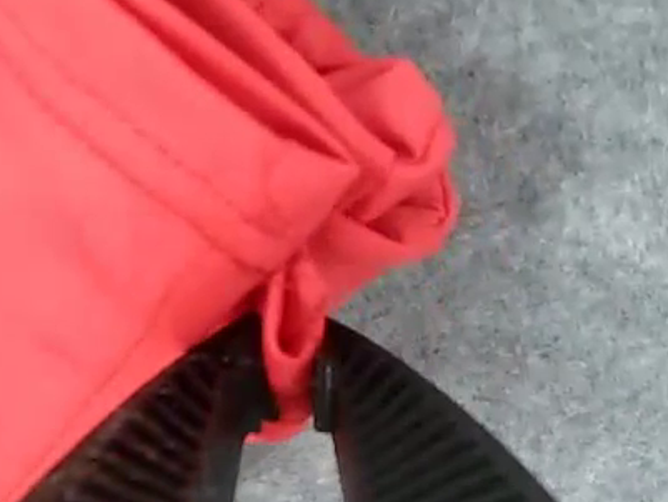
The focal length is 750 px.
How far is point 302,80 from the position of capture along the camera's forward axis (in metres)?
0.13

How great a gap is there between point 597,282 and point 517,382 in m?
0.03

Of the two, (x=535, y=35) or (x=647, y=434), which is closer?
(x=535, y=35)

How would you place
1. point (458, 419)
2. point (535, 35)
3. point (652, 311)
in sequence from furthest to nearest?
point (652, 311)
point (535, 35)
point (458, 419)

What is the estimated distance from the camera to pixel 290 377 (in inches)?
4.96

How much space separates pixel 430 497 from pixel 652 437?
12.2cm

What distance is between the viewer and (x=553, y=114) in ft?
0.54

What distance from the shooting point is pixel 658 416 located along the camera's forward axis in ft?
0.62

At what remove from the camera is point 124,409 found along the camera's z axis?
0.10m

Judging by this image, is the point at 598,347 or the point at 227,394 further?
the point at 598,347

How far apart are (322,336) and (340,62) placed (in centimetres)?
5.0

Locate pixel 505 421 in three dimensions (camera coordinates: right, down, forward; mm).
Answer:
(42, 42, 186)

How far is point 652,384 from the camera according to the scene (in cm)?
18.7

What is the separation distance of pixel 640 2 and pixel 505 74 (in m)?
0.03

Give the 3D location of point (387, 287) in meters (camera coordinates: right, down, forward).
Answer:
(0.012, 0.008, 0.172)

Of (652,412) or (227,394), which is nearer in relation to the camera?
(227,394)

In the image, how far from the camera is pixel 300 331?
132mm

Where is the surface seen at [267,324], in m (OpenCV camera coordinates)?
(-0.011, 0.013, 0.129)

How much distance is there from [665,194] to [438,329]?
6.0cm

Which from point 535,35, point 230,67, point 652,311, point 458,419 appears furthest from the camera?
point 652,311

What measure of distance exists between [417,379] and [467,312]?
6.4cm

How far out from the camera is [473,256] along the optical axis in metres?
0.17

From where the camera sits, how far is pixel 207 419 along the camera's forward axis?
0.11m
